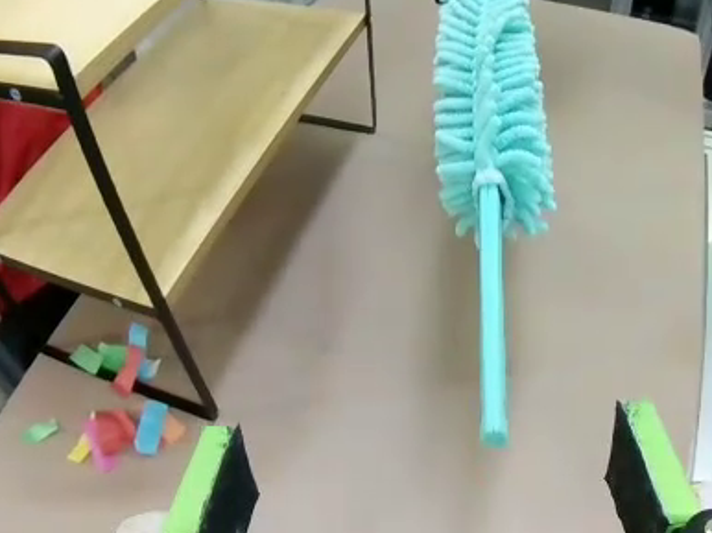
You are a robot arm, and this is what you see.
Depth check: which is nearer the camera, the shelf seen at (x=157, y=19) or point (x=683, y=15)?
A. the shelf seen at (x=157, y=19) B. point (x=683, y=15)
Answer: A
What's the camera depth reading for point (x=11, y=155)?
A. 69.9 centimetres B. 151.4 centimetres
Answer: A
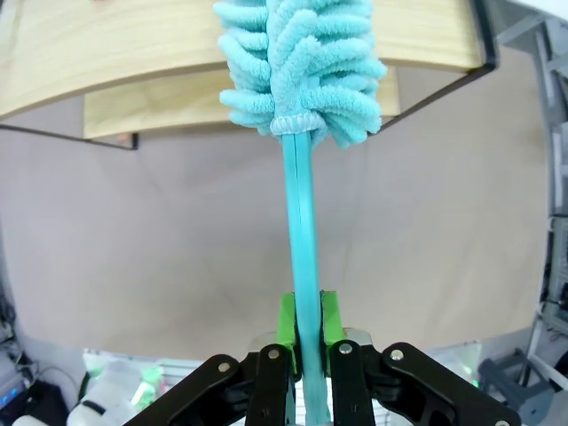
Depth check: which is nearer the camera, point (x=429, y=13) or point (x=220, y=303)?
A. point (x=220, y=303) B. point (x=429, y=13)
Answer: B
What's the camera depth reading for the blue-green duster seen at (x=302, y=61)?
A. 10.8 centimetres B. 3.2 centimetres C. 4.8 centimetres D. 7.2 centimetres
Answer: A
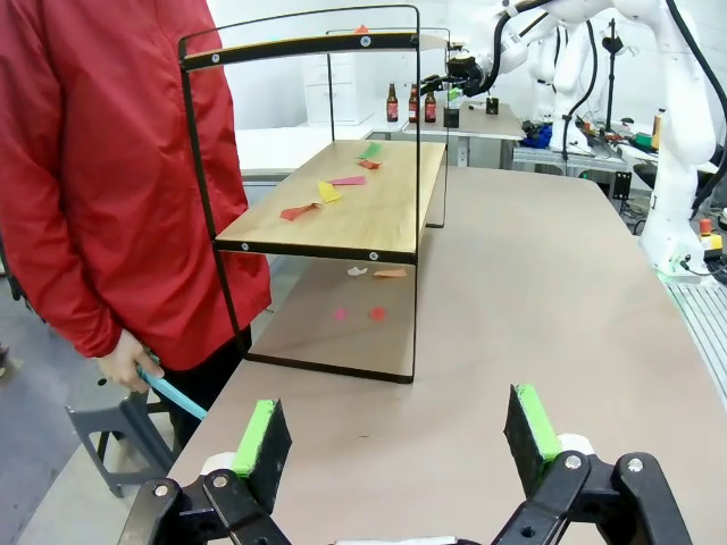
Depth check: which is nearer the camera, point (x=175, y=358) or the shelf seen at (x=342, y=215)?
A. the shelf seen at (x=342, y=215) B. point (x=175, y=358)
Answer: A
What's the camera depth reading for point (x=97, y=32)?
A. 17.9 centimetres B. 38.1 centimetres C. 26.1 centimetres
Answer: B
